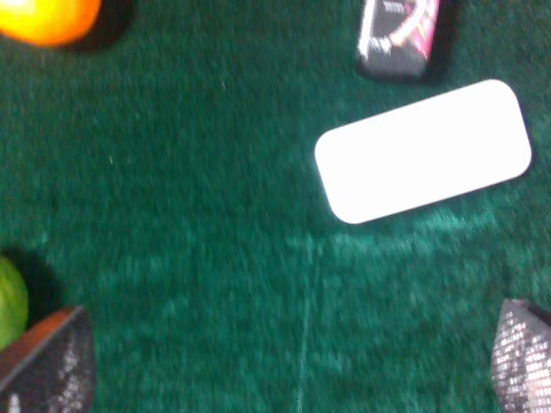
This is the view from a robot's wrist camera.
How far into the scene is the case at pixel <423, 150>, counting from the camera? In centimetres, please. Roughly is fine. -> ~34 cm
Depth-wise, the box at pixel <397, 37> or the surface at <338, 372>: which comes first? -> the box at pixel <397, 37>
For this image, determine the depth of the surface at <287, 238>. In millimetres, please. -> ~377 mm
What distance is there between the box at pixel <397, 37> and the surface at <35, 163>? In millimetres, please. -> ~263 mm
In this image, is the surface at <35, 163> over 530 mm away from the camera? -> no
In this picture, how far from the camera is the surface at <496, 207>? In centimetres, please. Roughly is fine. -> ~37 cm
